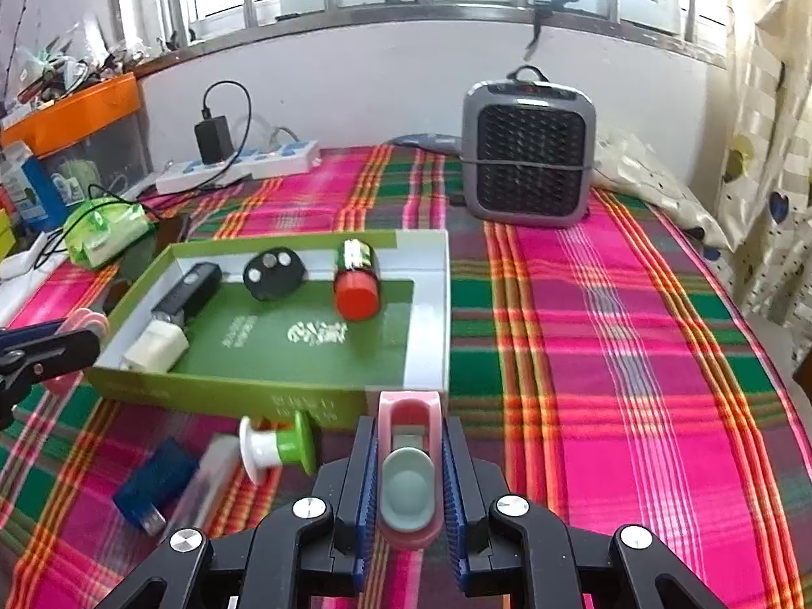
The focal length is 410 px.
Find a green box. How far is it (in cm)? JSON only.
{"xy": [350, 362], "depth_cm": 24.0}
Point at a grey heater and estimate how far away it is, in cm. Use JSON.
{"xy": [526, 132], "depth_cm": 29.5}
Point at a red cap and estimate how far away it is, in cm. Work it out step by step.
Pixel: (358, 302)
Endpoints: (355, 271), (358, 320)
Apparent size = √((358 - 355)² + (320 - 271)²) = 49 px
Physical size ≈ 3.2 cm
Distance from the camera = focal length · physical size / apparent size = 410 · 3.2 / 49 = 26.8 cm
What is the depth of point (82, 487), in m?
0.173
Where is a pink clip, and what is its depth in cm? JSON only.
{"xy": [408, 406], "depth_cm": 11.7}
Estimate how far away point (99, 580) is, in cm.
13.2
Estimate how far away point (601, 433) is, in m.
0.192
